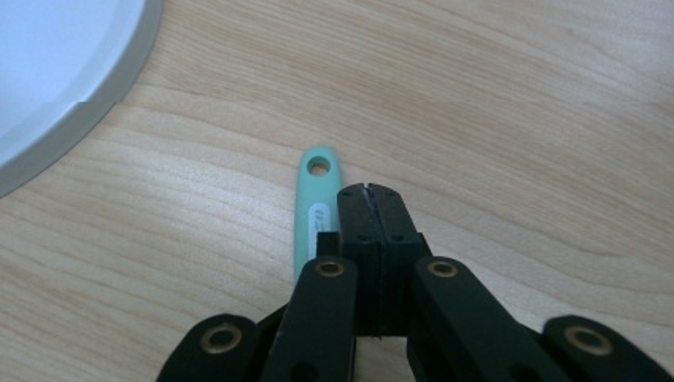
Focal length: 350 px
Q: If I'm looking through this camera, how far away is point x=23, y=101?
A) 12.9 centimetres
B) 33.0 centimetres
C) 52.8 centimetres
D) 20.6 centimetres
A: A
Q: what depth is point x=115, y=362 at
A) 71.1 centimetres
B) 37.6 centimetres
C) 10.5 centimetres
D) 19.9 centimetres
A: C
Q: how far is point x=595, y=306 from point x=482, y=152 in real life
A) 6.3 centimetres
B) 13.4 centimetres
A: A
Q: How much distance lies between point x=290, y=288 and point x=30, y=355, point to point?
A) 3.9 centimetres
B) 8.1 centimetres
A: B
Q: What is the depth value of point x=595, y=306?
A) 25.1 centimetres
B) 7.4 centimetres
C) 16.7 centimetres
D) 11.1 centimetres
A: D
Q: Depth to point x=290, y=288, please.
A) 11.3 centimetres
B) 7.4 centimetres
C) 4.8 centimetres
A: A
